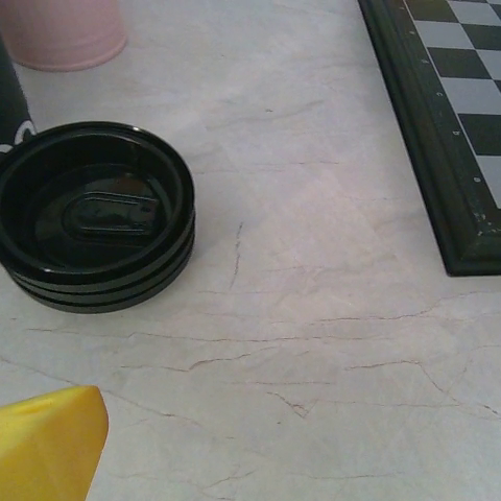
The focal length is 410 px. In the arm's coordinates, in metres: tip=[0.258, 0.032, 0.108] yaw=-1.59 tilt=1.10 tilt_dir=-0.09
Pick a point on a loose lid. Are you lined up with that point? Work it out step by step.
Loose lid: pixel (87, 216)
Spot straight below the gripper: (281, 473)
Offset right in the picture ≈ -0.100 m
Offset up in the picture ≈ 0.105 m
Picture right, in the arm's axes = (cos(yaw), sin(yaw)) = (cos(-1.59), sin(-1.59)) = (-0.019, -1.000)
Picture up, in the arm's axes = (-sin(yaw), cos(yaw)) = (1.000, -0.019)
Move = offset right · picture right + offset up · picture up = -0.100 · (-0.019, -1.000) + 0.105 · (1.000, -0.019) = (0.107, 0.098) m
New position = tip + move = (0.258, 0.032) + (0.107, 0.098) = (0.365, 0.130) m
Distance to move = √(0.107² + 0.098²) = 0.145 m
Lined up (within 0.02 m)? 0.145 ≥ 0.02, so no
